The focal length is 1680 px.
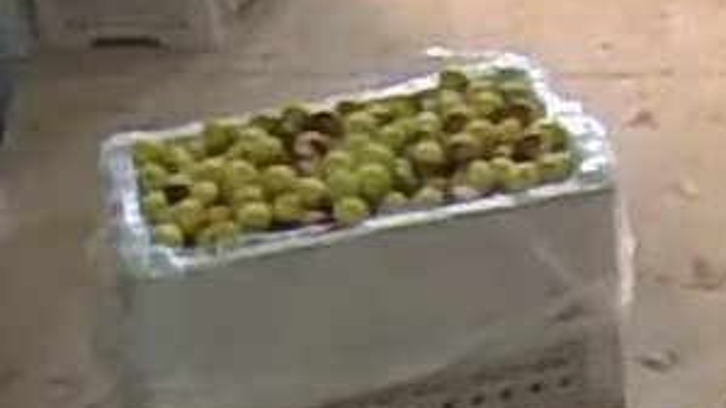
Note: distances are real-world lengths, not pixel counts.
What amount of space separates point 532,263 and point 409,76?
0.30 m

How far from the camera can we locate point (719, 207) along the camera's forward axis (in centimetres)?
181.5

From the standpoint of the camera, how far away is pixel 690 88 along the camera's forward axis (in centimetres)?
215.1

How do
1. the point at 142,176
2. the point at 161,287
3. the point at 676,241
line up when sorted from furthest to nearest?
1. the point at 676,241
2. the point at 142,176
3. the point at 161,287

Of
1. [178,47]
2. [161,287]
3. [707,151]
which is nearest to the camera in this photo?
[161,287]

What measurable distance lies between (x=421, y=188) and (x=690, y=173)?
22.40 inches

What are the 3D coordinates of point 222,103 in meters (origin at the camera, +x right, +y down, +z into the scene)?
(-0.193, -0.138, 2.315)

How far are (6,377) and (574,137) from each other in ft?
2.13

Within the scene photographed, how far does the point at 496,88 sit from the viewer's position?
156.3cm

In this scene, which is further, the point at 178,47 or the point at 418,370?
the point at 178,47

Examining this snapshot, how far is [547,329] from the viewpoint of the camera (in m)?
1.47

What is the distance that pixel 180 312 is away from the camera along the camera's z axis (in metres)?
1.36

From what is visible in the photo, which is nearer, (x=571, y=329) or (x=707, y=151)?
(x=571, y=329)

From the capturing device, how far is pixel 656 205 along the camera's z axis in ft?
5.96

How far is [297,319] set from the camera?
4.614 ft

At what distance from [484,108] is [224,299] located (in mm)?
320

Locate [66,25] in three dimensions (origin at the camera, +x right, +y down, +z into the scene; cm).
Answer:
(-44.1, -26.5, 253.2)

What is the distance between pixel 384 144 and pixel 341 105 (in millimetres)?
108

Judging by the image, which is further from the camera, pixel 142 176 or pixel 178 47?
pixel 178 47

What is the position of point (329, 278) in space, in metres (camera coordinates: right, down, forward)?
(-0.028, 0.062, 1.394)

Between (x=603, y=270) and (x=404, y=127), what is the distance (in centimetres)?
22.3

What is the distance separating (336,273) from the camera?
1397 mm

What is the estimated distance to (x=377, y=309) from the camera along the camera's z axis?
142.4 cm
